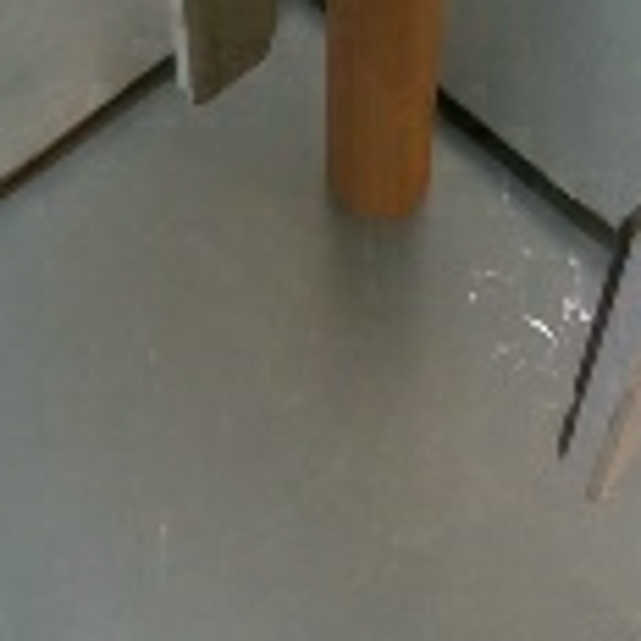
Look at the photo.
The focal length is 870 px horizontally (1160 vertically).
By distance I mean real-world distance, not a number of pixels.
Let me check the distance from the spot at column 13, row 372 to the spot at column 234, row 151. Round it. -> approximately 11cm
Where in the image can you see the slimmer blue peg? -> I can't answer that: there isn't a slimmer blue peg in the photo.
Can you see the brown cylinder peg? Return a boolean. -> true
Work out which of the spot at column 196, row 135 and the spot at column 317, row 339 is closer to the camera. -> the spot at column 317, row 339
